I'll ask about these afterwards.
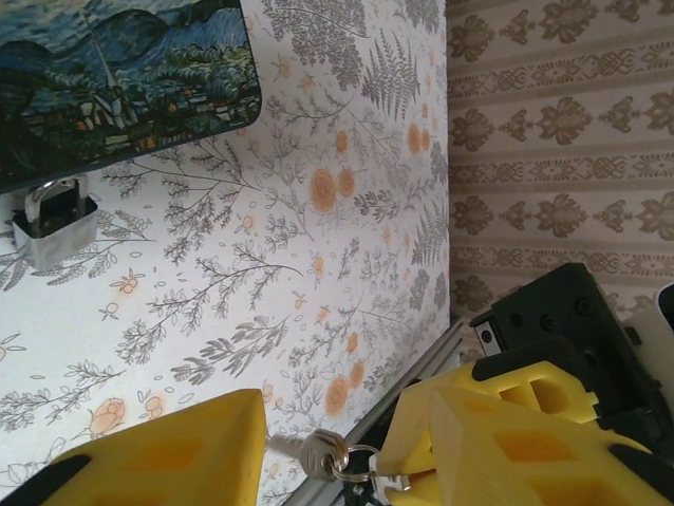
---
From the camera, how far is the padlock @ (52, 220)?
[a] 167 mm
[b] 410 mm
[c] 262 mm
[a] 167 mm
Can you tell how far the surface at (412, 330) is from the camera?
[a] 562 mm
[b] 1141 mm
[a] 562 mm
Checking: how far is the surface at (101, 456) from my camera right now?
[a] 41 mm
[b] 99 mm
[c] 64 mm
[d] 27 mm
[c] 64 mm
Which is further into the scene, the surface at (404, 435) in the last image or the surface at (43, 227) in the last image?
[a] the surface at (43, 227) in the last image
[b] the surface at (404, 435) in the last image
[a] the surface at (43, 227) in the last image
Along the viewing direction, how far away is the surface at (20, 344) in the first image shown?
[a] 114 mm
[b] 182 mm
[b] 182 mm
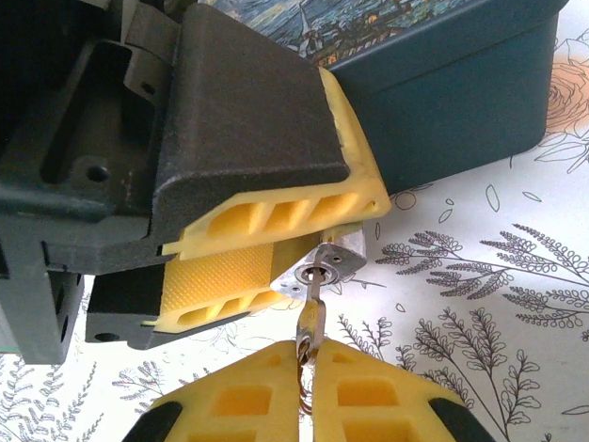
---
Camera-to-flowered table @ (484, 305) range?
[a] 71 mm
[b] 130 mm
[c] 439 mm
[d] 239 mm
[b] 130 mm
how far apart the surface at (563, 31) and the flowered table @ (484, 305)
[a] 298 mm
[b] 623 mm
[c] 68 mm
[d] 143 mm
[d] 143 mm
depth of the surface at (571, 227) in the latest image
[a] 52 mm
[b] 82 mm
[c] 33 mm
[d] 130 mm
[d] 130 mm
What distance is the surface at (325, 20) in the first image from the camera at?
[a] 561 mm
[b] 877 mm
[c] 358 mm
[c] 358 mm
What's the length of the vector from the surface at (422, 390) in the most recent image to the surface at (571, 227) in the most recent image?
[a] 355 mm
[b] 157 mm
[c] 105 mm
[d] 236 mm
[c] 105 mm
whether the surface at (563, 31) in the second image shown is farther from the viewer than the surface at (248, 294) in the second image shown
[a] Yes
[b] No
[a] Yes
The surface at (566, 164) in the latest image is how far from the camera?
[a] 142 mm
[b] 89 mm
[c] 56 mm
[a] 142 mm
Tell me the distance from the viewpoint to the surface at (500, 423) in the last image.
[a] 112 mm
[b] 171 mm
[a] 112 mm
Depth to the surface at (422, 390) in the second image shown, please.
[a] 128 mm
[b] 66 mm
[b] 66 mm
